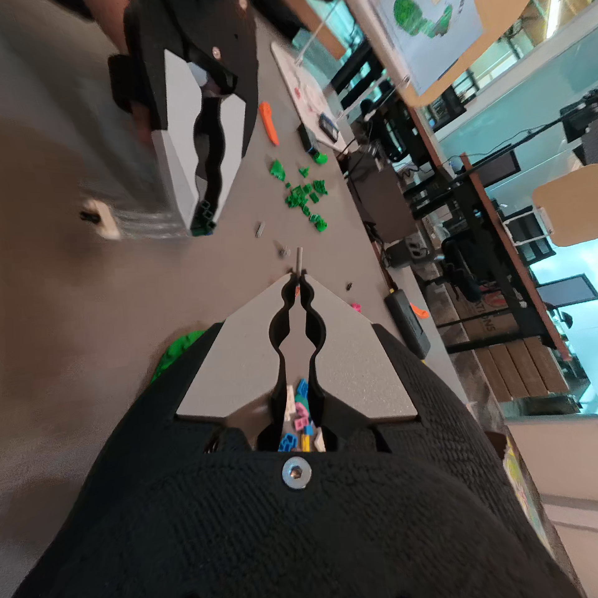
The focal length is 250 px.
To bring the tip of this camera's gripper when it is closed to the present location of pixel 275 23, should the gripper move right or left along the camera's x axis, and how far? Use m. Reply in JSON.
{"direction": "left", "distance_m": 0.056}

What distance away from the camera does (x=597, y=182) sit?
1.075 meters

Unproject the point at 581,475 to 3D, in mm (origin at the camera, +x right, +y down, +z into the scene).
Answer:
(3245, 2022, 2880)

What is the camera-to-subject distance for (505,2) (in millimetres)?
428

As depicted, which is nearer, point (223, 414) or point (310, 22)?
point (223, 414)

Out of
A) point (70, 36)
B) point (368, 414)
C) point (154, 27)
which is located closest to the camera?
point (368, 414)

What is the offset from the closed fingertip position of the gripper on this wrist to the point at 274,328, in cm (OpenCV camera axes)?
(-0.9, 2.5, -5.6)

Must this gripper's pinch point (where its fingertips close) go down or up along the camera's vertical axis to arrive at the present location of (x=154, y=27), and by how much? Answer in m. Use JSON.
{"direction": "up", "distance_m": 0.134}

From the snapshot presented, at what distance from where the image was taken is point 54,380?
0.455 feet

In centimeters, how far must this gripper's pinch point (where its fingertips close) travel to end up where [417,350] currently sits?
38.2

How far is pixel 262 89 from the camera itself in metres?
0.426

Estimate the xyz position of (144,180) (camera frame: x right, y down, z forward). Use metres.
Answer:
(-0.134, -0.102, 0.217)

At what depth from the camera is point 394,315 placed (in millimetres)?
460

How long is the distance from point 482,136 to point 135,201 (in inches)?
168.71

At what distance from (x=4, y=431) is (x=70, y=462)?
0.108 ft

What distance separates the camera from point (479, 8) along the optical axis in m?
0.430

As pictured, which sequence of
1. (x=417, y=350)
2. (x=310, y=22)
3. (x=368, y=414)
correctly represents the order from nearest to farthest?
(x=368, y=414)
(x=417, y=350)
(x=310, y=22)

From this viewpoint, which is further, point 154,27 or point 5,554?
point 154,27

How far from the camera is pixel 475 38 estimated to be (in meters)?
0.455

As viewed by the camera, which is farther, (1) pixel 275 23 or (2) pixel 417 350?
(1) pixel 275 23

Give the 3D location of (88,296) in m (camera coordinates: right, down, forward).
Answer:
(-0.136, -0.002, 0.162)

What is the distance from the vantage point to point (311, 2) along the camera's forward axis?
56.0 cm

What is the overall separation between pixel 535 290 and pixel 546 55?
10.342 ft

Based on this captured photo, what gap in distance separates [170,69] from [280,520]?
215 millimetres

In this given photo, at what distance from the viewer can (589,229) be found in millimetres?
1164

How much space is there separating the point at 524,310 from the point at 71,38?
1827 mm

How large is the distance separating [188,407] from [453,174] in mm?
2318
